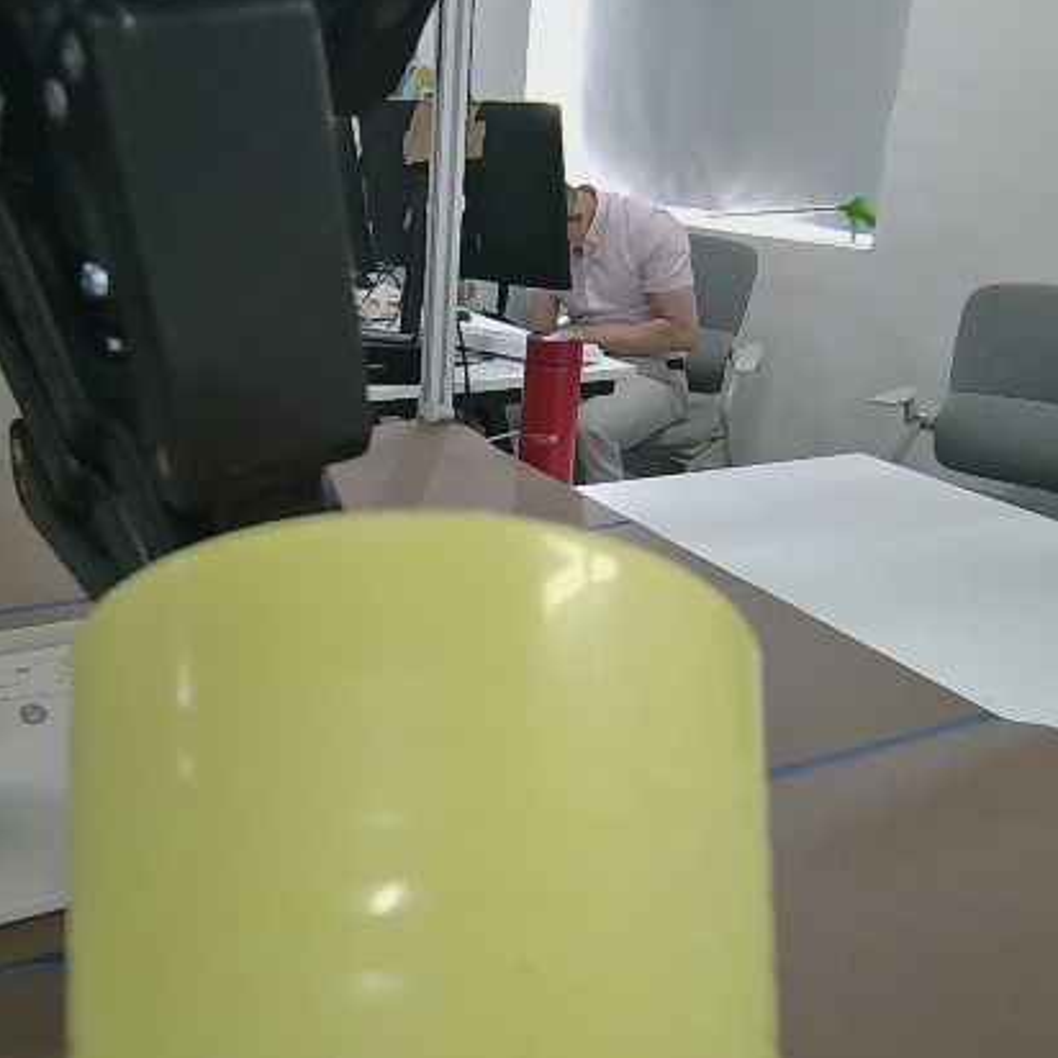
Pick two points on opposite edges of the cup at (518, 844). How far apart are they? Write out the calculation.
True span ≈ 7.1 cm
Edge pixels: (73, 844), (769, 844)
Span in the image = 769 − 73 = 696 px
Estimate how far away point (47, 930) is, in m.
0.55
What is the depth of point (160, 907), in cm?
11.0
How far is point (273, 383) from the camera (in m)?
0.16
